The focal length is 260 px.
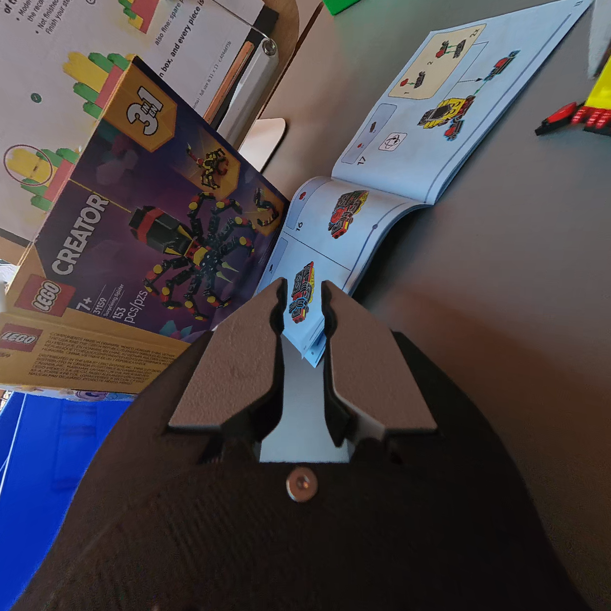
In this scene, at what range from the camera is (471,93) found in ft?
0.538

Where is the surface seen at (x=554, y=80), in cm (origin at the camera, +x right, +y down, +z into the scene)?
(13.3, -12.1, 13.7)

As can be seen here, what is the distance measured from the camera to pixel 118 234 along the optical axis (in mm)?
158

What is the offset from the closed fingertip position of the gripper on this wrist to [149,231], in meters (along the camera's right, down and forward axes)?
(-0.102, -0.033, 0.016)

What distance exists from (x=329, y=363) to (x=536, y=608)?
0.188 ft

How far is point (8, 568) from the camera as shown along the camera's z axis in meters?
0.133

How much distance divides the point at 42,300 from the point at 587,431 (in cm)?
26.0

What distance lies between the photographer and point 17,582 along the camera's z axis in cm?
13.2

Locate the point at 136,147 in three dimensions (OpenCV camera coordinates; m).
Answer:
(-0.099, -0.092, 0.149)

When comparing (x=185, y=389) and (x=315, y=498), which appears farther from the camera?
(x=185, y=389)

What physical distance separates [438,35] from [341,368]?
27.6cm

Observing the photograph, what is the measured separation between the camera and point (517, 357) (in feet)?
0.358

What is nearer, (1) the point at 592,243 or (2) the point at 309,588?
(2) the point at 309,588

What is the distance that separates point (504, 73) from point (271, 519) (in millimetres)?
243

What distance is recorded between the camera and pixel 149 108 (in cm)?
14.8

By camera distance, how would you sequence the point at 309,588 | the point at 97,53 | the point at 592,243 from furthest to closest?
the point at 97,53 → the point at 592,243 → the point at 309,588

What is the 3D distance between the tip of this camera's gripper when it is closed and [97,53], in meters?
0.254

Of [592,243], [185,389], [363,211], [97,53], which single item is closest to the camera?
[185,389]

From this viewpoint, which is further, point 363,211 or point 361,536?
point 363,211

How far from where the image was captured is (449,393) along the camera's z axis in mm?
72

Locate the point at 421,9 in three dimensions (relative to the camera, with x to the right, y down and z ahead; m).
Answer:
(0.102, -0.260, 0.225)

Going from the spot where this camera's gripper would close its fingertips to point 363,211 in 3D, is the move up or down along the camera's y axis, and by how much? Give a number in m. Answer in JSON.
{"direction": "up", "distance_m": 0.044}

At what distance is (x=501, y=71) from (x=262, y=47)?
0.187m

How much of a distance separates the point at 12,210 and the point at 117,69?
0.464 feet

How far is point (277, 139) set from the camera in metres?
0.307

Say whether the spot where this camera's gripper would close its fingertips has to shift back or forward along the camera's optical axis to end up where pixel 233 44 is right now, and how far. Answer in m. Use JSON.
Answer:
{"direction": "forward", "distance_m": 0.076}

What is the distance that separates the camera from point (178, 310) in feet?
0.647
